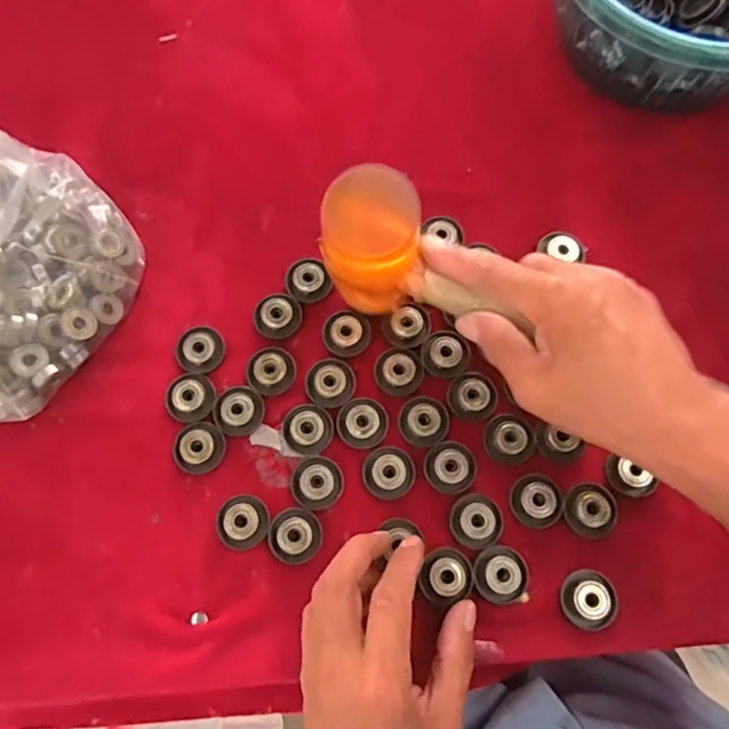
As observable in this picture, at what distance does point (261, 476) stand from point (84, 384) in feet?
0.450

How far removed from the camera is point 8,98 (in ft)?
1.492

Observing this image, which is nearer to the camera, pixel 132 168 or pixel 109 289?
pixel 109 289

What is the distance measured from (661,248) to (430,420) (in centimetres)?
22.9

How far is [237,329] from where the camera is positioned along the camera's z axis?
0.400 m

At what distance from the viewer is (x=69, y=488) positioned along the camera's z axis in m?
0.376

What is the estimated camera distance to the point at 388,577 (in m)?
0.308

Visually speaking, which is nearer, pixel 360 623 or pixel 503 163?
pixel 360 623

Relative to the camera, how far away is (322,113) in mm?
451

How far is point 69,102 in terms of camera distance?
45.6 centimetres

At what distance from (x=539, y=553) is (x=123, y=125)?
1.432ft

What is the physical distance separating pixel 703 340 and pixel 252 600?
0.366m

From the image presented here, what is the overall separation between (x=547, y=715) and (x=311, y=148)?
43.5 centimetres

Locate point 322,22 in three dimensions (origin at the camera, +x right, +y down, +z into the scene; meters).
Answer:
(-0.035, -0.284, 0.473)

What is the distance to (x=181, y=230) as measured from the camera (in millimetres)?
415

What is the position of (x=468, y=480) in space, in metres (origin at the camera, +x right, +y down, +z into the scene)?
(0.067, 0.074, 0.364)

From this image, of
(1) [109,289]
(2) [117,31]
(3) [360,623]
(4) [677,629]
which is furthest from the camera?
(2) [117,31]

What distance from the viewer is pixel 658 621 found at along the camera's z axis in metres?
0.345

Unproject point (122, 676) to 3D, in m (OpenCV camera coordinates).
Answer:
(-0.145, 0.187, 0.342)

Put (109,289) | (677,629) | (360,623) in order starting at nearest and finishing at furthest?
1. (360,623)
2. (677,629)
3. (109,289)

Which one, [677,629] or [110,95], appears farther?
[110,95]

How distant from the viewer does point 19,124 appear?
444 mm

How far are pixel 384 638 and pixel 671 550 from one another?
19.5 centimetres
